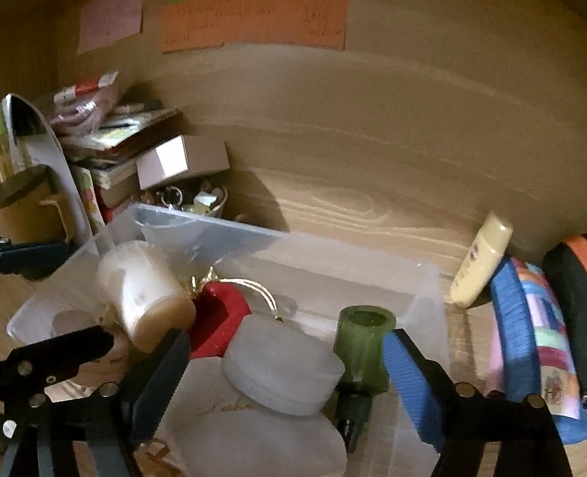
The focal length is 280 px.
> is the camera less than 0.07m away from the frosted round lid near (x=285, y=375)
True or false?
false
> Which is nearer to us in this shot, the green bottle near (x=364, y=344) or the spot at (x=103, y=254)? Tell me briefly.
The green bottle near (x=364, y=344) is the nearer one.
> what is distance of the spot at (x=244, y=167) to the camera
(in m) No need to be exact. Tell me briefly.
The camera is 0.30m from the spot at (x=244, y=167).
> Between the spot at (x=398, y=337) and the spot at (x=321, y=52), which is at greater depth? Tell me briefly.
The spot at (x=321, y=52) is the farther one.
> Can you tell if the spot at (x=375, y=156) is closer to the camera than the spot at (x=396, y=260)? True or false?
false
